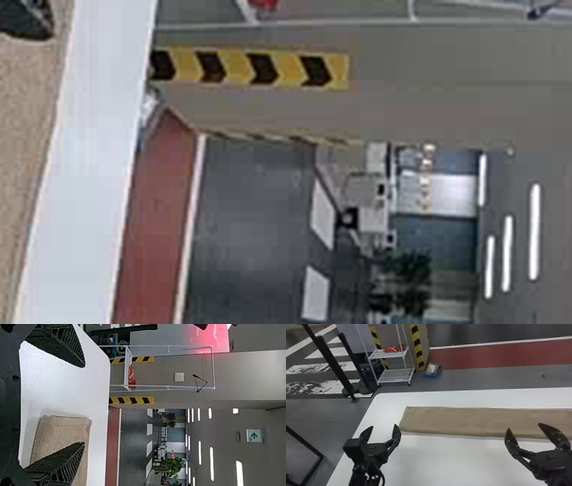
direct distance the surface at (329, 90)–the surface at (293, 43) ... 0.21 m
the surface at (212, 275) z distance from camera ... 3.67 m
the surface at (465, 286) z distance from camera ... 12.94 m
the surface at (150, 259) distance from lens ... 2.83 m
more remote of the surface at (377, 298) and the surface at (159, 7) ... The surface at (377, 298)
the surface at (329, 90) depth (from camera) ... 2.32 m
